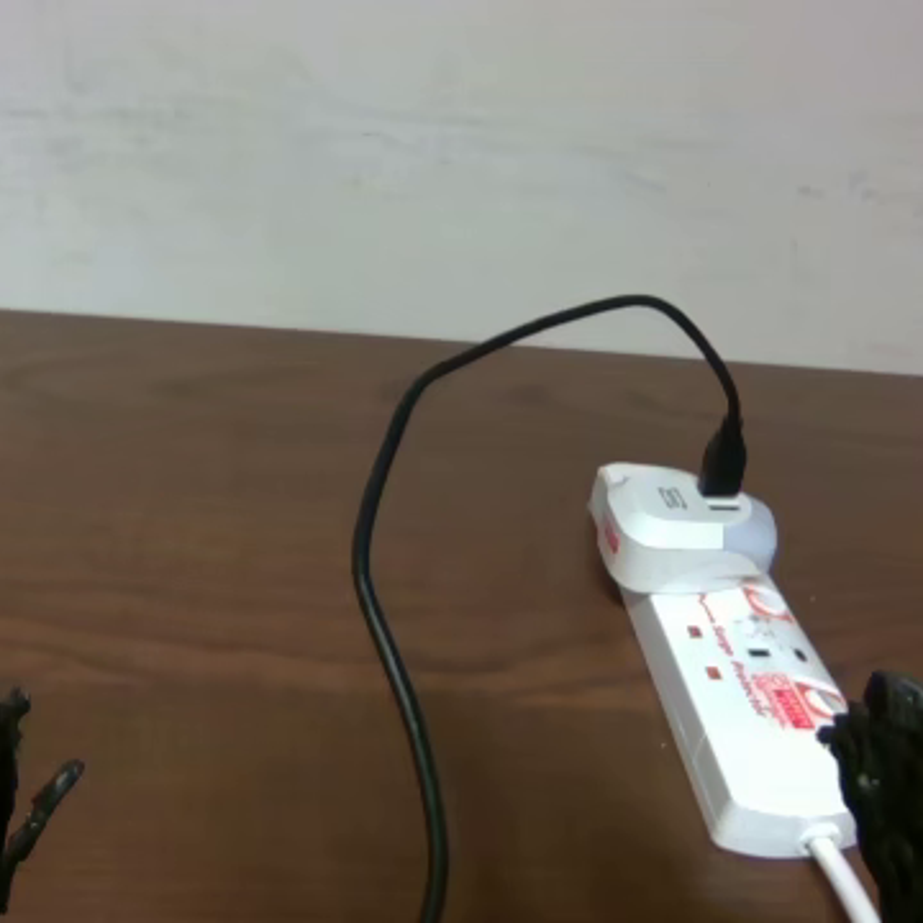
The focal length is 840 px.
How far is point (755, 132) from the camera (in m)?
0.550
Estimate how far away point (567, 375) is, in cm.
58.3
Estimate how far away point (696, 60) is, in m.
0.526
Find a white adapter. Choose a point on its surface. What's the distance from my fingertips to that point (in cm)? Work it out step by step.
Where the fingertips would meet: pixel (410, 763), depth ≈ 9.5 cm
White adapter: pixel (742, 680), depth ≈ 30.9 cm
Ahead = object depth − fingertip depth = 30.9 − 9.5 = 21.4 cm
Right of the fingertips ≈ 12.3 cm
Down from the fingertips ≈ 4.8 cm
Total distance = √(ahead² + right² + down²) = √(21.4² + 12.3² + 4.8²) = 25.1 cm
